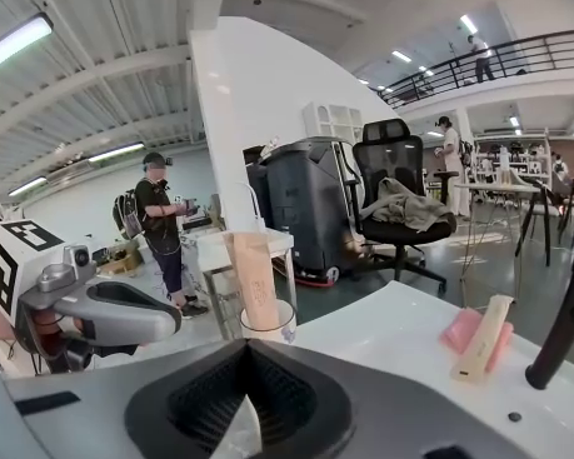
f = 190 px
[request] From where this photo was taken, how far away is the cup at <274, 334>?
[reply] Approximately 0.7 ft.
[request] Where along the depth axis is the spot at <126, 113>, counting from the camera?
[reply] Looks like 7.3 ft.
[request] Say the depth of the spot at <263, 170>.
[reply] Depth: 5.6 ft.
